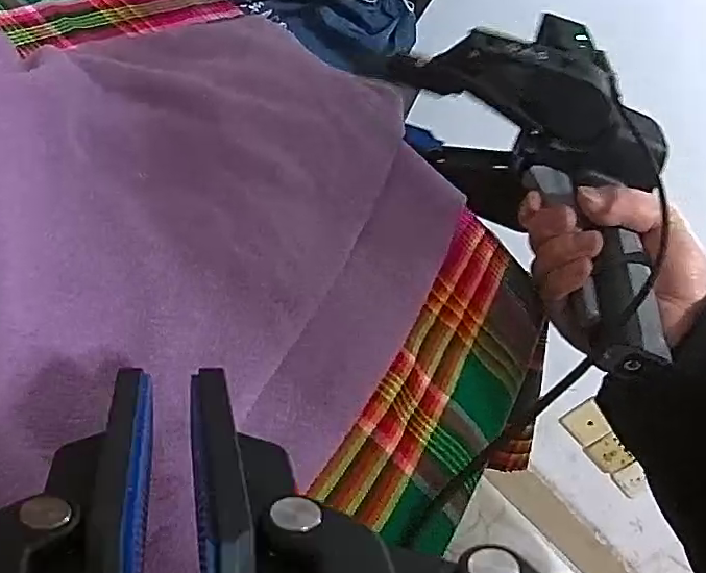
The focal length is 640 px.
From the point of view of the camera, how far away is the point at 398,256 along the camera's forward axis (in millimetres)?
275

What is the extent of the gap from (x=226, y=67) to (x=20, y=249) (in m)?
0.161

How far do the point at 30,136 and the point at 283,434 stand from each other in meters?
0.122

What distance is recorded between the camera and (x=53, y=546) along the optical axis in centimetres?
6.9

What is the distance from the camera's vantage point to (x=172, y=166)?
0.711 feet

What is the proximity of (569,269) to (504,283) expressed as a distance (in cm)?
3.7

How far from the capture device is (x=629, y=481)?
46.44 inches

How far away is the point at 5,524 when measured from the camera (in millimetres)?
69

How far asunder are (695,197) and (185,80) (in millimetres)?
923

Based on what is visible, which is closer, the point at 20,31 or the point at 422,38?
the point at 20,31

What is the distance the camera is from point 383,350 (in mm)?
233

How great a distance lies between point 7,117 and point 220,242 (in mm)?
83

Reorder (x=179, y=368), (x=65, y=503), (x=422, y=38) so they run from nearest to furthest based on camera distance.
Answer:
1. (x=65, y=503)
2. (x=179, y=368)
3. (x=422, y=38)

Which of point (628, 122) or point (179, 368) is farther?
point (628, 122)

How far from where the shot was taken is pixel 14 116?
179 millimetres

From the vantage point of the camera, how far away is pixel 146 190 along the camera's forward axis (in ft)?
0.664

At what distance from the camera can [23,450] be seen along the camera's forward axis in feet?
0.420

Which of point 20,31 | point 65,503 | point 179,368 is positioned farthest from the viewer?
point 20,31

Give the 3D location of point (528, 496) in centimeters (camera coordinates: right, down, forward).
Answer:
(38.7, 43.7, 126.9)

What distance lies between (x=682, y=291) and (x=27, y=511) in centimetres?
30.6

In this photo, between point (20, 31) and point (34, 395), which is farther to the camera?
point (20, 31)

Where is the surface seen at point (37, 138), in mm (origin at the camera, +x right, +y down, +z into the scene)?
(-100, -47, 182)

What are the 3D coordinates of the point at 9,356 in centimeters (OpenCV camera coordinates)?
(-8.2, 1.9, 13.8)
